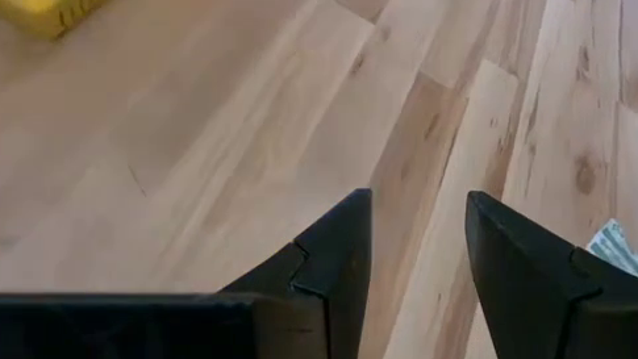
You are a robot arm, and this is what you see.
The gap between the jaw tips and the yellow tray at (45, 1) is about 213mm.
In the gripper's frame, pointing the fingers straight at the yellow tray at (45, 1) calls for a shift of 172mm to the left and 50mm up.
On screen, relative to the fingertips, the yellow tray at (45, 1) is higher.
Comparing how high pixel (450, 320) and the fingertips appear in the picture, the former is lower.
